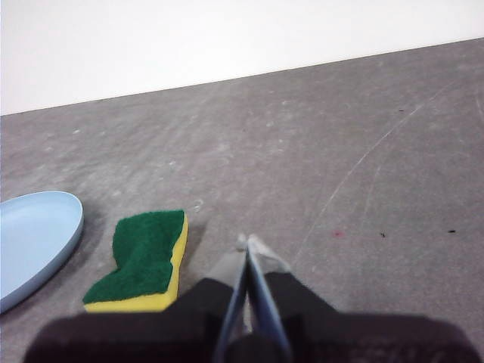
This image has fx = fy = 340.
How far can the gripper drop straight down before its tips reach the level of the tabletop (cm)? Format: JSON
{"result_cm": 12.6}

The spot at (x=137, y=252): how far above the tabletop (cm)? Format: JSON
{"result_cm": 3.4}

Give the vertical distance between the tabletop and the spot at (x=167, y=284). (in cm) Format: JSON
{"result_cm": 2.5}

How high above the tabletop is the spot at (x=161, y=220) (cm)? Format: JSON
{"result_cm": 3.3}

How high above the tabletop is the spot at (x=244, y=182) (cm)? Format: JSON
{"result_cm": 0.0}

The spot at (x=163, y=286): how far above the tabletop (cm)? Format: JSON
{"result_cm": 2.5}

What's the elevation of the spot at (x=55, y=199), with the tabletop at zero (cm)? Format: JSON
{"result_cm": 2.0}

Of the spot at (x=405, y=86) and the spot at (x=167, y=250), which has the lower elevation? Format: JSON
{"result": "spot at (x=405, y=86)"}

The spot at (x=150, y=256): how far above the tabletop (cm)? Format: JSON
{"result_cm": 3.3}

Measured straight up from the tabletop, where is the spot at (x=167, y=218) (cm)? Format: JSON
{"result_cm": 3.3}

